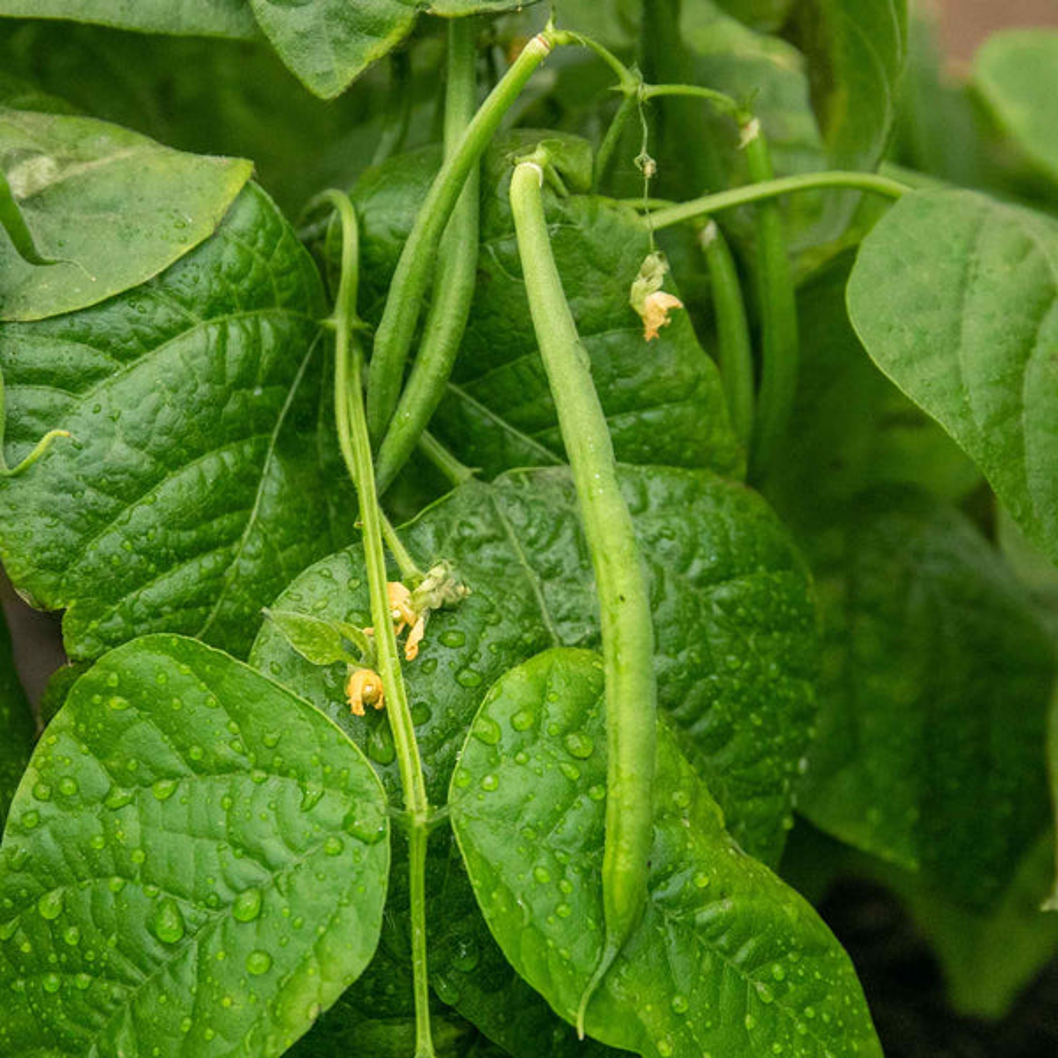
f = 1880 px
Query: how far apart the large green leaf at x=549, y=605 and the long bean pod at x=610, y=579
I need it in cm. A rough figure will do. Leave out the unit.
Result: 5
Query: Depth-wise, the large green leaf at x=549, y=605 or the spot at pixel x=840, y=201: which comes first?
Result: large green leaf at x=549, y=605
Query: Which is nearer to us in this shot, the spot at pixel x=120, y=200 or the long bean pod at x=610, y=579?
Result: long bean pod at x=610, y=579
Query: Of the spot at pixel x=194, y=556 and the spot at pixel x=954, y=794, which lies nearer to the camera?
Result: spot at pixel x=194, y=556
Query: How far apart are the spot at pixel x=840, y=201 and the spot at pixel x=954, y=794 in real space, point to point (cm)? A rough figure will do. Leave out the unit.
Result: 15
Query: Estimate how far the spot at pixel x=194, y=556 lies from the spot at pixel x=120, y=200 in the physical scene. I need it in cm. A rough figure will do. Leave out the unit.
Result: 7
